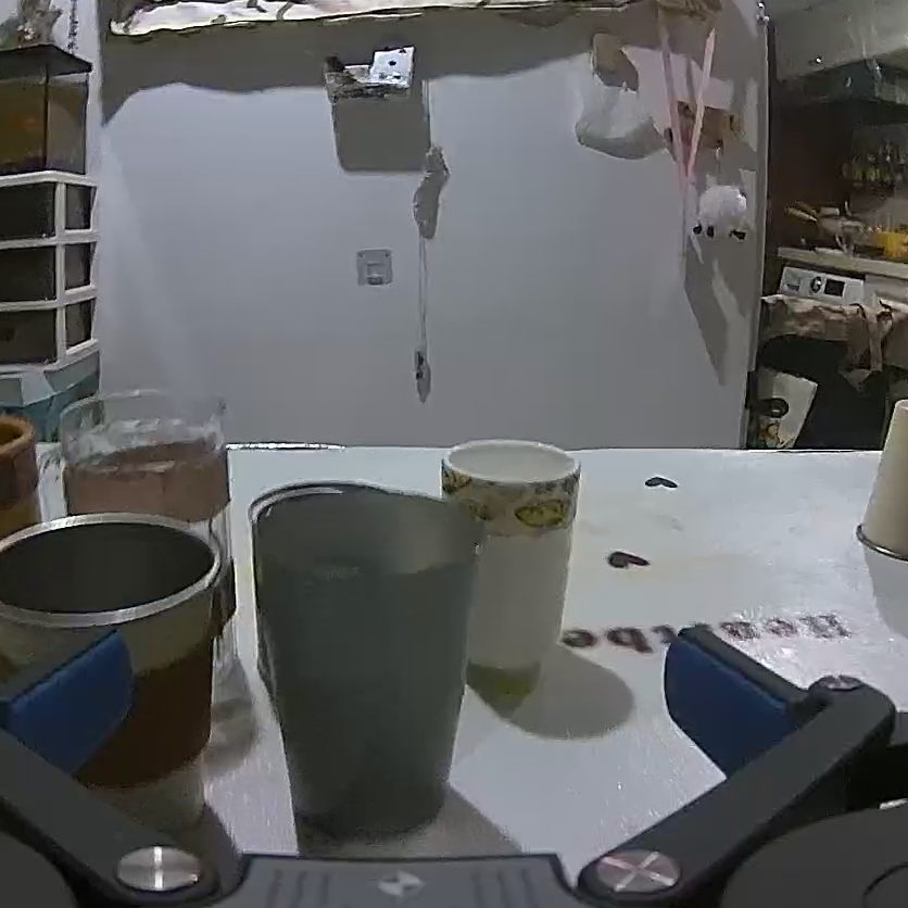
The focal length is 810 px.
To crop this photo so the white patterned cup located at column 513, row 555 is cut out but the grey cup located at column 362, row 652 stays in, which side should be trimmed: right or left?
right

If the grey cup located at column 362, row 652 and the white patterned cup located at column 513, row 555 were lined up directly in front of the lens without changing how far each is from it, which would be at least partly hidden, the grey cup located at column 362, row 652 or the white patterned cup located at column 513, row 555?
the white patterned cup

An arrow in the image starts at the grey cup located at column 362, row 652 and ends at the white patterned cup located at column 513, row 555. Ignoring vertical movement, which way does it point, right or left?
right

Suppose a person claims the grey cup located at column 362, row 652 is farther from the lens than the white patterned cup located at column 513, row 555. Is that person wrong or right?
wrong

